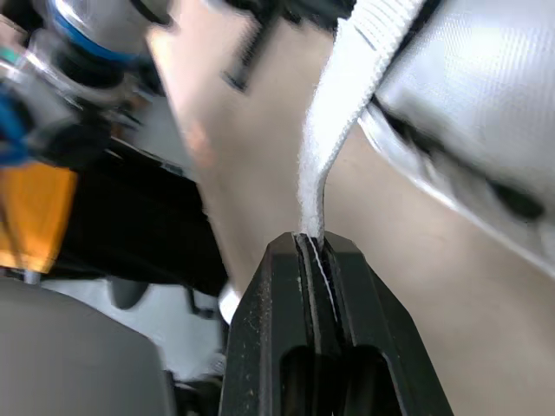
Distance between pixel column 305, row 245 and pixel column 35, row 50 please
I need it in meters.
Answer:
Approx. 0.264 m.
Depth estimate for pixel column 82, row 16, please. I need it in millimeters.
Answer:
Approx. 212 mm.
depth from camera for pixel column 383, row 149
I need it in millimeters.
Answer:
Approx. 166 mm.
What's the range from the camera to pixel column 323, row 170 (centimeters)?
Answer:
Approx. 8.0 cm.
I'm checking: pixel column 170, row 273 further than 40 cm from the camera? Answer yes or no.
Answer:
Yes.
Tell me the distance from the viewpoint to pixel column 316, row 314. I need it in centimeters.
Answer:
Approx. 6.2 cm.
